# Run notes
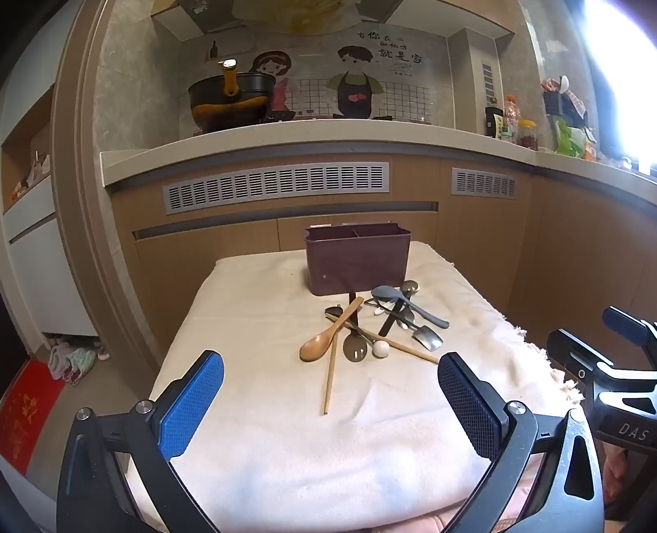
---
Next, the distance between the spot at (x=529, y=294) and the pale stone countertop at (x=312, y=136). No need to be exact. about 904 millimeters
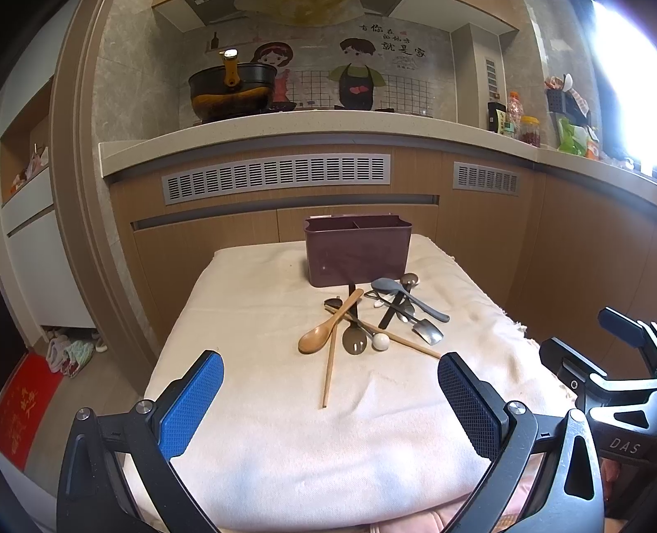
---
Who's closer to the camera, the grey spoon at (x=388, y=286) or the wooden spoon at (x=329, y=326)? the wooden spoon
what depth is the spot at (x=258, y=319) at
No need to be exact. about 368 millimeters
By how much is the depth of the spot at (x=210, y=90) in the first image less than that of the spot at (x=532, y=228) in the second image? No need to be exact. 113 millimeters
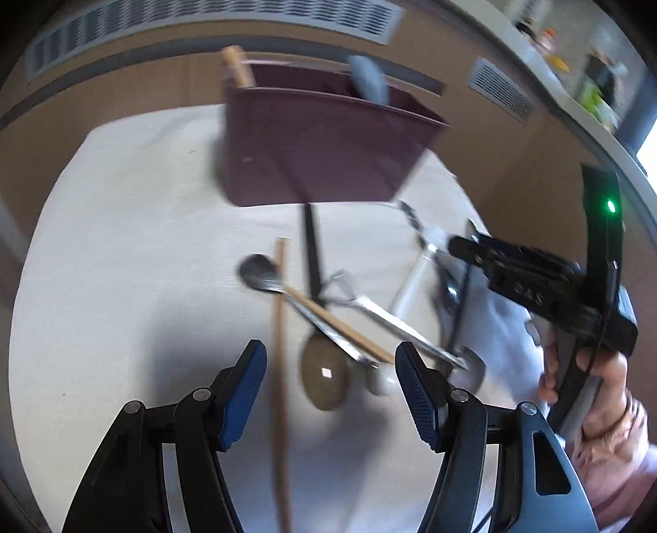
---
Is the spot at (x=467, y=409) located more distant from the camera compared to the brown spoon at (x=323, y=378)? no
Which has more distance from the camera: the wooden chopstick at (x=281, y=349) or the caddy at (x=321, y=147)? the caddy
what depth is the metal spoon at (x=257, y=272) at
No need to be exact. about 169 millimeters
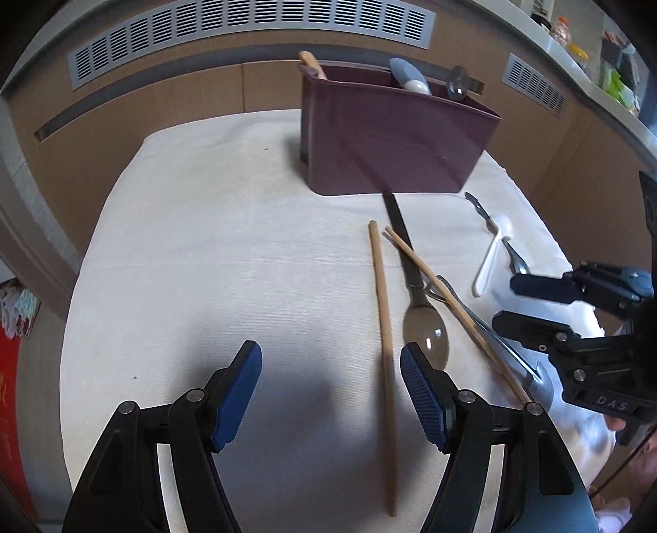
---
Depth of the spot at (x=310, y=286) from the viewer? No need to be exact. about 165 millimeters
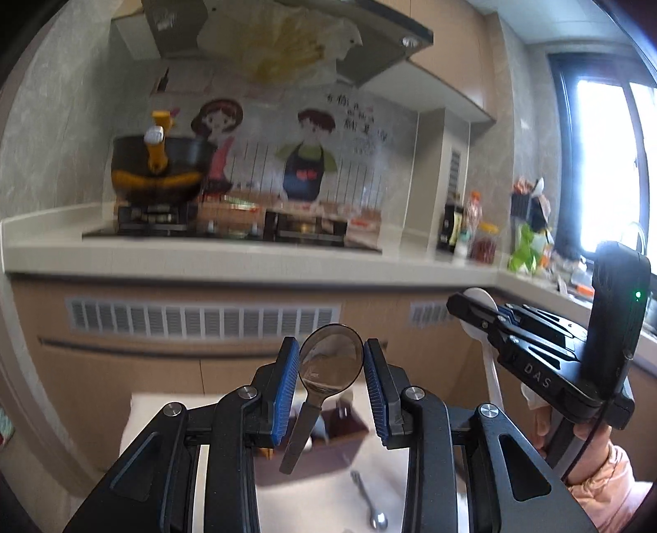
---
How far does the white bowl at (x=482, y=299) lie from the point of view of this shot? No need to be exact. about 179 millimeters
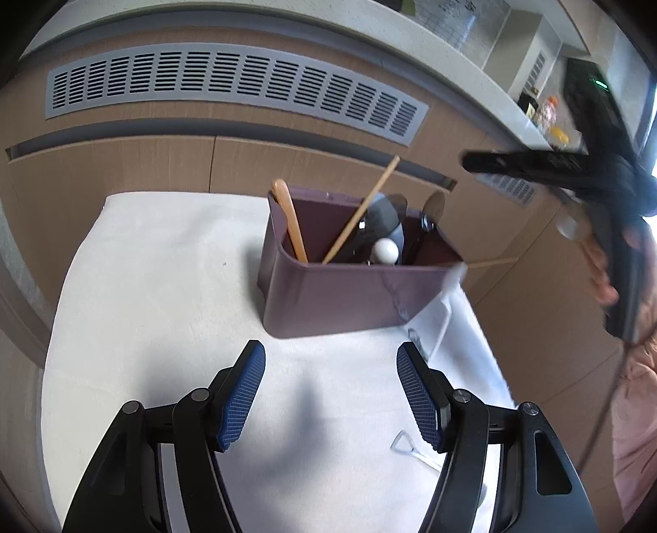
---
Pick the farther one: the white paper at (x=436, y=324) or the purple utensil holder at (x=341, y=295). the white paper
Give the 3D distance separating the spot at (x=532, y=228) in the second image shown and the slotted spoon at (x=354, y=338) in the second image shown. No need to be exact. about 820 millimeters
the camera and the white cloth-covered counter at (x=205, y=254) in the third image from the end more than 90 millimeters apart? yes
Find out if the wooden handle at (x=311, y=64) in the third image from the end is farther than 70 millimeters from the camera yes
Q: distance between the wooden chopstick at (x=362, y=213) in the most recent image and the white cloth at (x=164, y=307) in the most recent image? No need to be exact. about 207 millimeters
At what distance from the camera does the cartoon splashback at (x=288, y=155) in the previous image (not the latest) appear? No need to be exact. about 937 millimeters
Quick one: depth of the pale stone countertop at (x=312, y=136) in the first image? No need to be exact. about 533 millimeters
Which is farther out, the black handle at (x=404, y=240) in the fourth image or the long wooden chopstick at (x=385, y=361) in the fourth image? the black handle
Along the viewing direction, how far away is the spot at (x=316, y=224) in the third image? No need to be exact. about 212 millimeters
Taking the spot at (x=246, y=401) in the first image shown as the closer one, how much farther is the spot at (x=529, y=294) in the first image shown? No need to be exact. about 484 millimeters
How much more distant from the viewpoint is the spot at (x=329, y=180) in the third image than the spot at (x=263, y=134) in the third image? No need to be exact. about 59 millimeters
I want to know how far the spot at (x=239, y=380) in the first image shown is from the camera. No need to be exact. about 275 millimeters
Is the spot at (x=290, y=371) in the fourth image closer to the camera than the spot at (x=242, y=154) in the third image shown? yes
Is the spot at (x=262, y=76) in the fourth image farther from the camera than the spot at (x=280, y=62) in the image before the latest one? no
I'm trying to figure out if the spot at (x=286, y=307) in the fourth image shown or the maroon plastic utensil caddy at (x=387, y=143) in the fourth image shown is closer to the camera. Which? the spot at (x=286, y=307) in the fourth image shown
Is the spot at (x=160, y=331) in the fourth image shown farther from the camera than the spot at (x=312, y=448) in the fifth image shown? no
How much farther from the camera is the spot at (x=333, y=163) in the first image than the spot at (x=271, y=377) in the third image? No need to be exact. 450 millimeters
